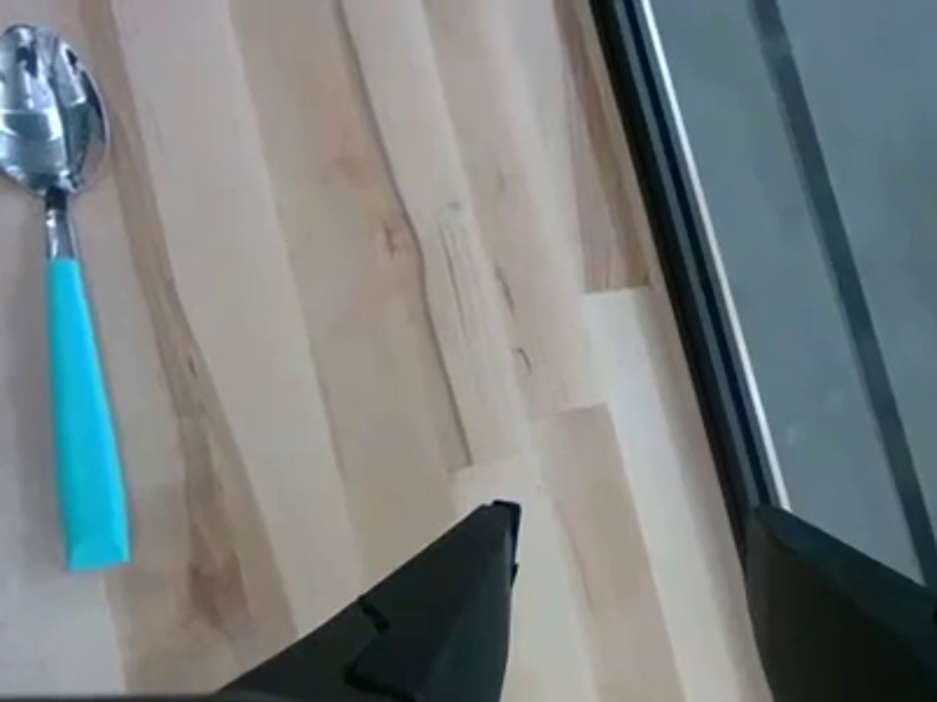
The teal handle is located 23.3cm from the end effector's fingertips.
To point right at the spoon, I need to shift 20.0cm to the left and 6.2cm up.
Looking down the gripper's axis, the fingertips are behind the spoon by 19.2cm.
